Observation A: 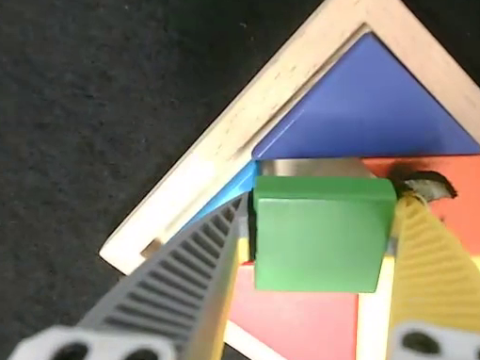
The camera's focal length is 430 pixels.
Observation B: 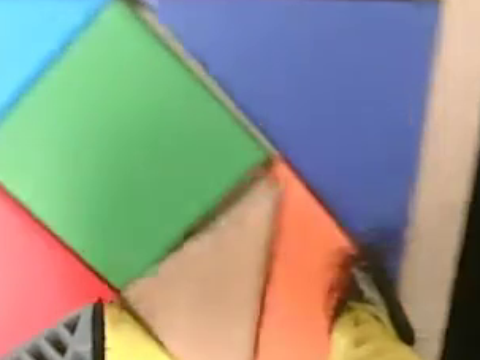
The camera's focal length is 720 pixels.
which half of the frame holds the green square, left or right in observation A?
right
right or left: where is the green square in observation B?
left
